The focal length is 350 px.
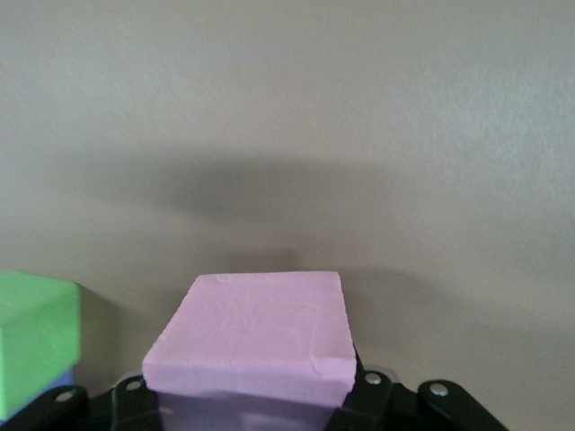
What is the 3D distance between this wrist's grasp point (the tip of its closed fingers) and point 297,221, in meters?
0.071

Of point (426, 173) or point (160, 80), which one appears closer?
point (426, 173)

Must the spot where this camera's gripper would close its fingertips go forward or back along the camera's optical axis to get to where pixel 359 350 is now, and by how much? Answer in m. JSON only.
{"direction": "forward", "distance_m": 0.044}

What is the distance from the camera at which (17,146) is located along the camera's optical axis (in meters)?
0.234

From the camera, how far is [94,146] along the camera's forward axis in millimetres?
222

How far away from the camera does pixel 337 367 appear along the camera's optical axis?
0.101 metres

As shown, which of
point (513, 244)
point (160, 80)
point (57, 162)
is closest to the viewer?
point (513, 244)

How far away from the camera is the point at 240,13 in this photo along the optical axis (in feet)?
0.621

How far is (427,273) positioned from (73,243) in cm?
23.1

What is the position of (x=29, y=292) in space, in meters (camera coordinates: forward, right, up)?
(0.229, -0.173, -0.050)

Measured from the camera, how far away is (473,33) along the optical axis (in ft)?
0.550

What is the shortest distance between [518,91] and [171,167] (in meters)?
0.192

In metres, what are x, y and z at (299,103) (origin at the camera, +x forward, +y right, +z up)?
(0.191, 0.005, 0.062)

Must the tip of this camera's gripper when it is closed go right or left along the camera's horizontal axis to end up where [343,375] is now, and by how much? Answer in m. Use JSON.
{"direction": "right", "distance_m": 0.027}

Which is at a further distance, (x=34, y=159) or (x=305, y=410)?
(x=34, y=159)

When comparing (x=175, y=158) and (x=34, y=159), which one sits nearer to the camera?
(x=175, y=158)

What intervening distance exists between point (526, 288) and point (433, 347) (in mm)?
59

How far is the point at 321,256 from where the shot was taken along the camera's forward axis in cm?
20.3

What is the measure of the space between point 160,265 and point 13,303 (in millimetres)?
91

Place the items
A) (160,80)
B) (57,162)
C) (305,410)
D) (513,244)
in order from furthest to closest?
(57,162), (160,80), (513,244), (305,410)

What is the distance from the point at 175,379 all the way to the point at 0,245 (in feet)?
0.761

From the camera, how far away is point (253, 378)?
10.2 cm

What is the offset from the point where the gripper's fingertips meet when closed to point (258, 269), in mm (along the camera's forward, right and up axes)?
(49, -8, 27)

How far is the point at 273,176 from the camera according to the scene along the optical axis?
0.201m

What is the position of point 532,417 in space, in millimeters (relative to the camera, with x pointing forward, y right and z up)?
(193, 135, -112)

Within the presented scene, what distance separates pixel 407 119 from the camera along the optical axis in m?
0.181

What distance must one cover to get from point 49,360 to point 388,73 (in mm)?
277
